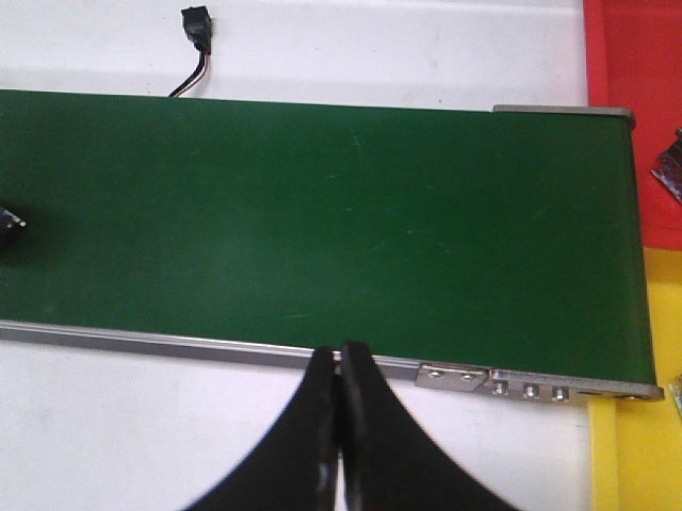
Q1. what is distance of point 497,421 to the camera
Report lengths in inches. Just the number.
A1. 12.3

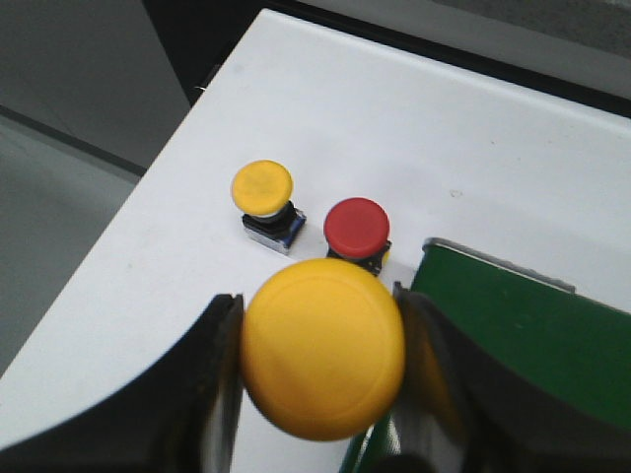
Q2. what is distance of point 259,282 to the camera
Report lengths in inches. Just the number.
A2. 13.6

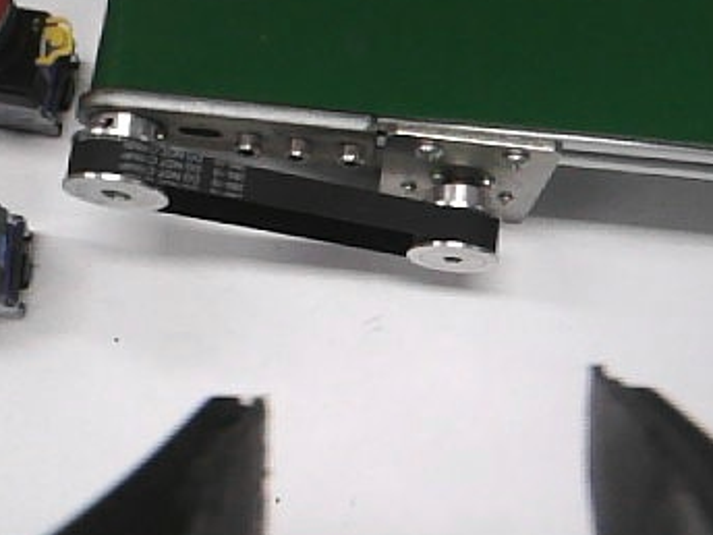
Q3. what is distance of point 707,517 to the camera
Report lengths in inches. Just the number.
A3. 3.4

